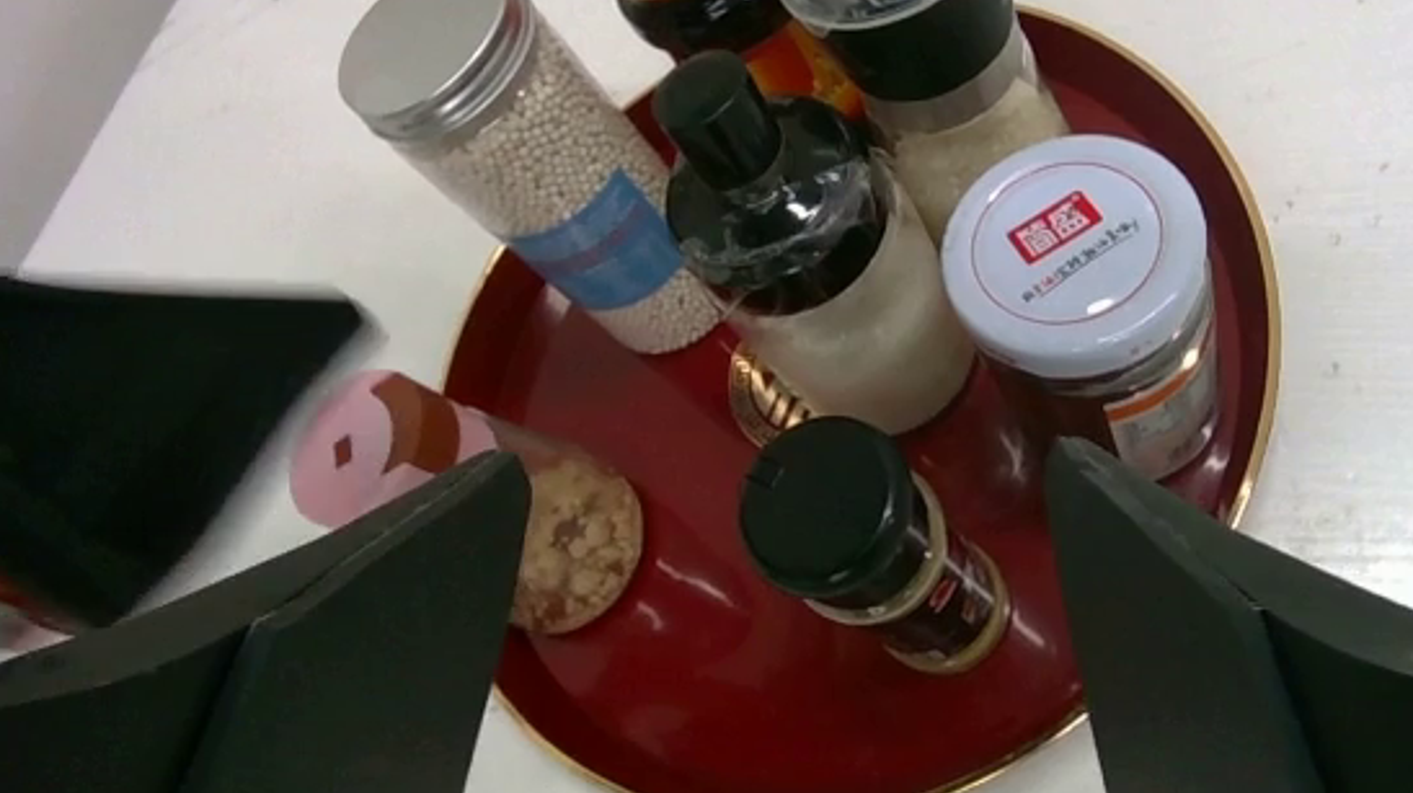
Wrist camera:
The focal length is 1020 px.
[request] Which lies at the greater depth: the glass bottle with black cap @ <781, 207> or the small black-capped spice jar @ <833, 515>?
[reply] The glass bottle with black cap
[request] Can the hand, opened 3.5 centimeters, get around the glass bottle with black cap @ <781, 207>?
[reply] No
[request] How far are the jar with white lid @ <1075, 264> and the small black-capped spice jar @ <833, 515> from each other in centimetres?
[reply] 8.0 centimeters
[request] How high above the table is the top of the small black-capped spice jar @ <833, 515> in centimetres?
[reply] 10.9 centimeters
